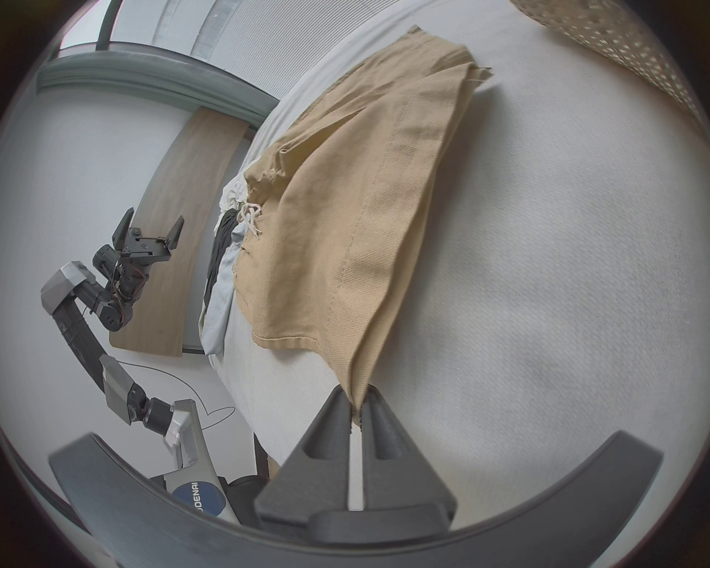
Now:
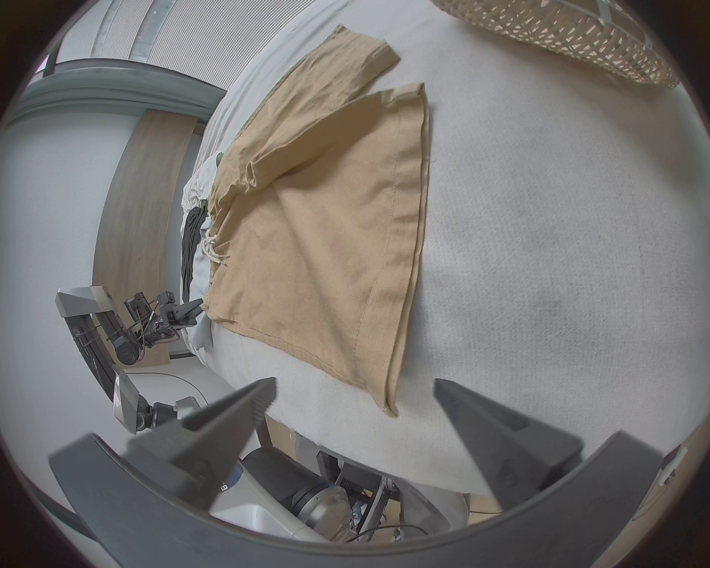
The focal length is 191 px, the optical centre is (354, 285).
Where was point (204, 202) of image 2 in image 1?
[241, 204]
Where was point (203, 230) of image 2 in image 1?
[234, 234]
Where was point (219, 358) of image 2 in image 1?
[227, 368]
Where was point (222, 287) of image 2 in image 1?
[241, 300]
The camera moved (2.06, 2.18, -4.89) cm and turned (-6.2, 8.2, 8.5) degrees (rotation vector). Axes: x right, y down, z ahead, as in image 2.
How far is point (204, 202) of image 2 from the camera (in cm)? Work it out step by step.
Same point in image 1: (241, 204)
Lens distortion: too large to triangulate
Depth by eye ≈ 45.0 cm
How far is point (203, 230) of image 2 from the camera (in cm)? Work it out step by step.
Same point in image 1: (234, 234)
Lens distortion: too large to triangulate
Depth by eye ≈ 39.9 cm
